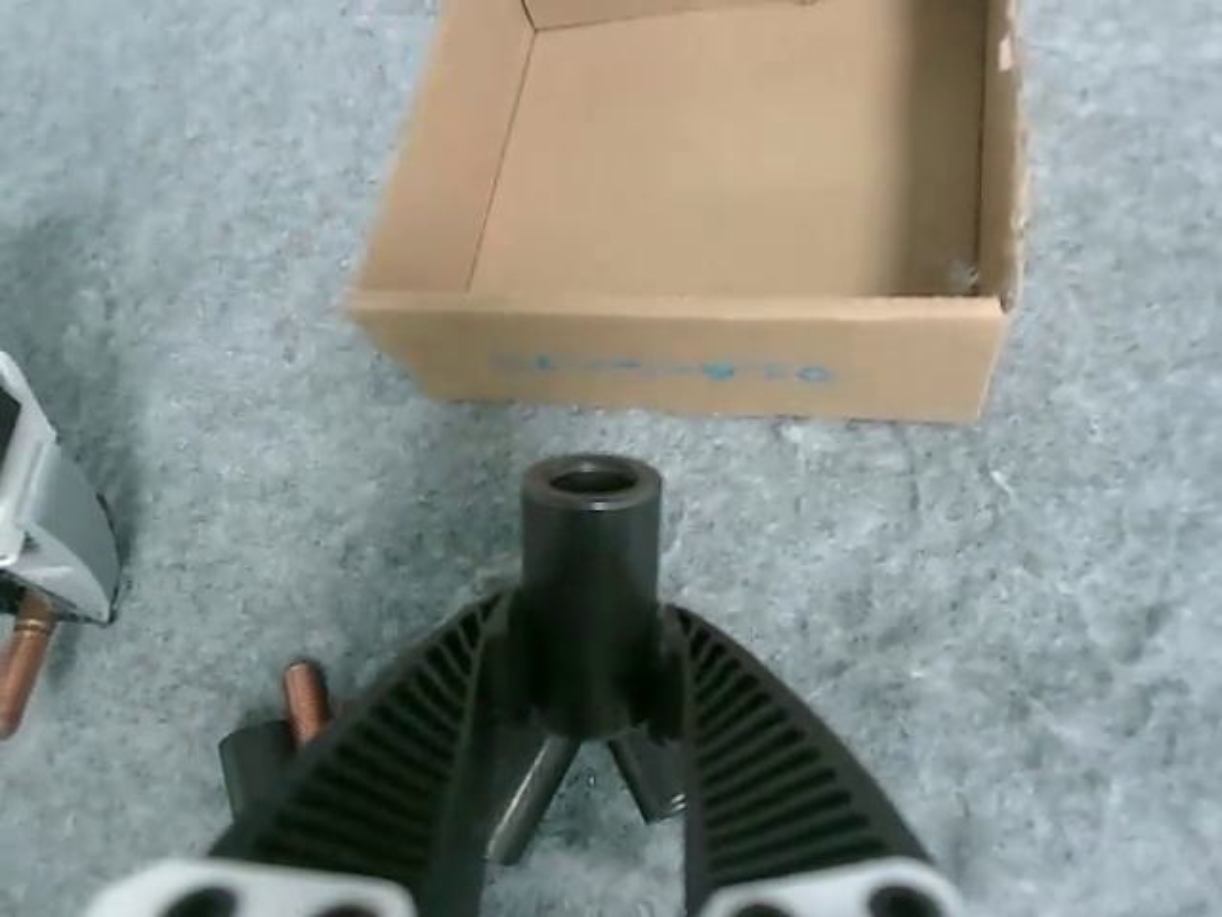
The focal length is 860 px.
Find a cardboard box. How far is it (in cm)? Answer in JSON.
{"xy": [688, 356], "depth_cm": 20.2}
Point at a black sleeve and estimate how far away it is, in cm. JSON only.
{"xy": [589, 545], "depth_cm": 11.6}
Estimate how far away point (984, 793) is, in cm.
18.1
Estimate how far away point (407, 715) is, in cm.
9.7
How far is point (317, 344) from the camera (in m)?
0.276
